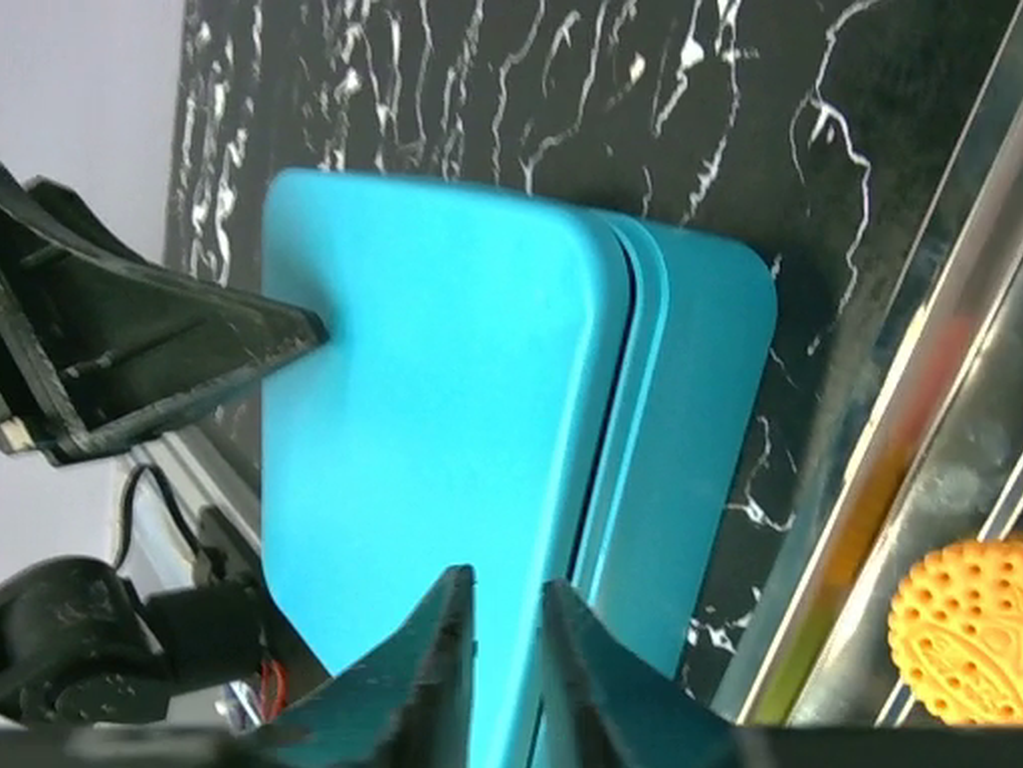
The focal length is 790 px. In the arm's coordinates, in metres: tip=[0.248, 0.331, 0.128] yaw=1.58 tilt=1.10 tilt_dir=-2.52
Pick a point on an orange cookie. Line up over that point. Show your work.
Orange cookie: pixel (1009, 634)
Spot straight below the gripper: (799, 543)
Offset right in the image ≈ 0.055 m
Offset up in the image ≈ -0.016 m
Image right, in the arm's axes = (cos(yaw), sin(yaw)) = (cos(1.58), sin(1.58)) = (-0.009, 1.000)
Image up, in the arm's axes = (-sin(yaw), cos(yaw)) = (-1.000, -0.009)
Move = offset right × image right + offset up × image up = 0.055 × (-0.009, 1.000) + (-0.016) × (-1.000, -0.009) = (0.016, 0.055) m
Target = tip + move = (0.248, 0.331) + (0.016, 0.055) = (0.264, 0.386) m
Length of the move = √(0.016² + 0.055²) = 0.057 m
Lined up already (within 0.02 m)? 0.057 ≥ 0.02, so no
